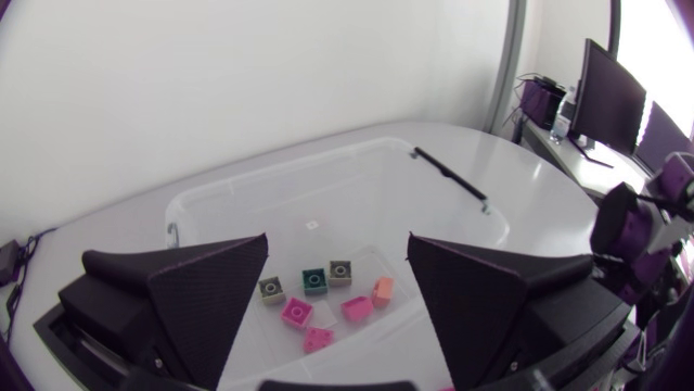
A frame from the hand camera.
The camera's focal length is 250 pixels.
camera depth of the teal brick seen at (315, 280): 311 millimetres
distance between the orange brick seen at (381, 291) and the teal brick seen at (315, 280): 90 millimetres
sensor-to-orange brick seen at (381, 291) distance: 282 millimetres
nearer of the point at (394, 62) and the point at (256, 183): The point at (256, 183)
